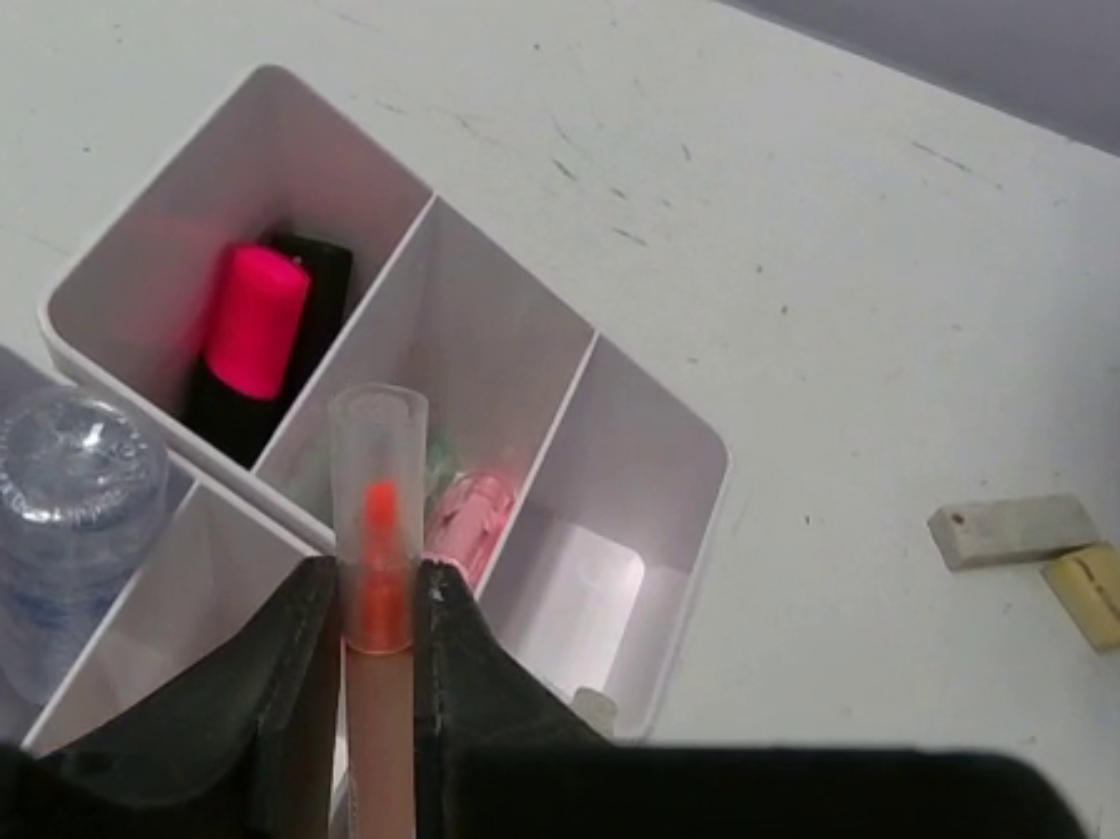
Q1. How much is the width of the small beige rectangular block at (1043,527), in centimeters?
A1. around 2.2 cm

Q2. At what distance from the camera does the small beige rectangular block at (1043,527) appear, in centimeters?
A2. around 33.8 cm

